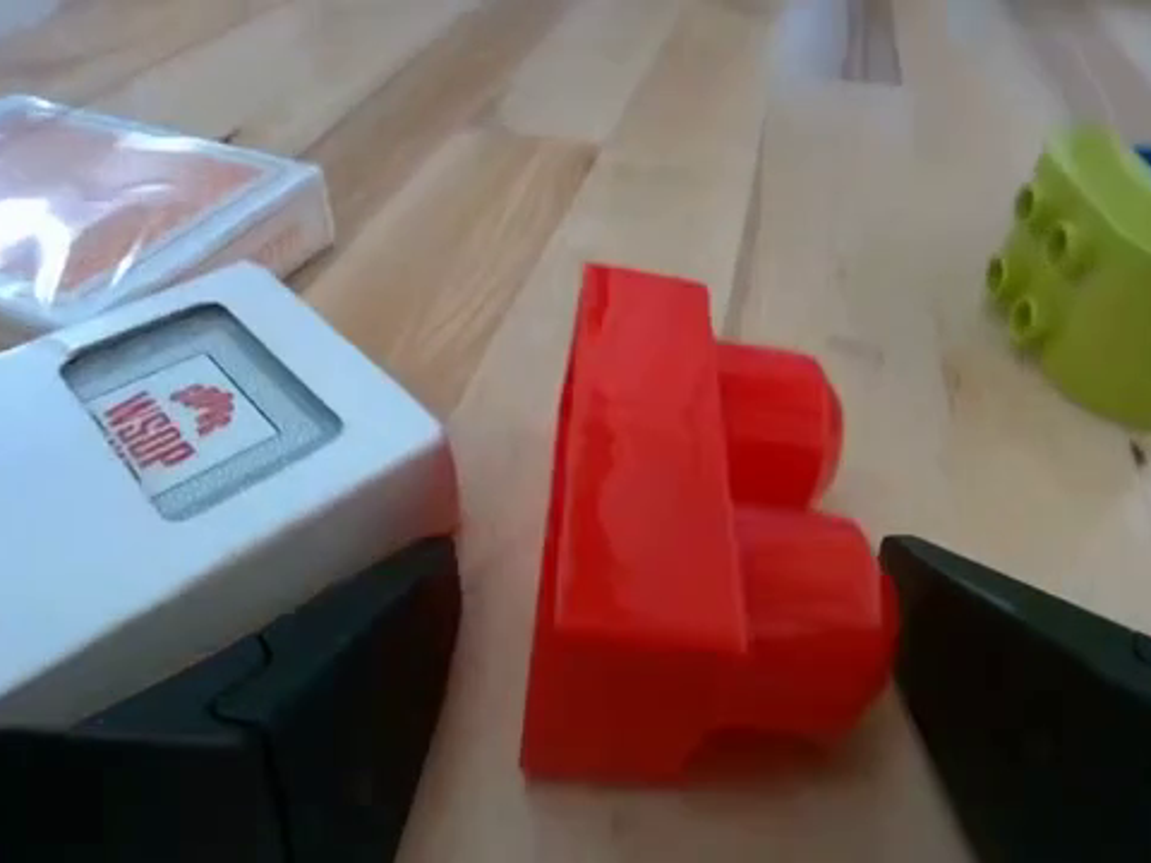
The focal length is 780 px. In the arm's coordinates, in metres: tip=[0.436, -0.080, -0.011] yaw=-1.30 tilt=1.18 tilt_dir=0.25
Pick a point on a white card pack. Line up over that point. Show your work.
White card pack: pixel (121, 528)
Going straight down, the gripper lands at: (678, 574)
Gap right in the image ≈ -0.069 m
Gap up in the image ≈ -0.007 m, after correcting for the viewing angle (in raw pixels, the point is above the landing spot)
Image right, in the arm's axes = (cos(yaw), sin(yaw)) = (cos(-1.30), sin(-1.30)) = (0.267, -0.964)
Image up, in the arm's axes = (-sin(yaw), cos(yaw)) = (0.964, 0.267)
Move = gap right × image right + gap up × image up = -0.069 × (0.267, -0.964) + (-0.007) × (0.964, 0.267) = (-0.025, 0.065) m
Goal = tip + move = (0.436, -0.080) + (-0.025, 0.065) = (0.411, -0.015) m
Length of the move = √((-0.025)² + 0.065²) = 0.070 m
Lined up before the move (within 0.02 m)? 0.070 ≥ 0.02, so no
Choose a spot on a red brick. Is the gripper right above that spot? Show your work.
Red brick: pixel (672, 576)
Going straight down, the gripper lands at: (678, 574)
Gap right in the image ≈ -0.005 m
Gap up in the image ≈ -0.021 m
Image right, in the arm's axes = (cos(yaw), sin(yaw)) = (cos(-1.30), sin(-1.30)) = (0.267, -0.964)
Image up, in the arm's axes = (-sin(yaw), cos(yaw)) = (0.964, 0.267)
Move = gap right × image right + gap up × image up = -0.005 × (0.267, -0.964) + (-0.021) × (0.964, 0.267) = (-0.022, -0.001) m
Goal = tip + move = (0.436, -0.080) + (-0.022, -0.001) = (0.414, -0.081) m
Length of the move = √((-0.022)² + (-0.001)²) = 0.022 m
Lined up (within 0.02 m)? 0.022 ≥ 0.02, so no
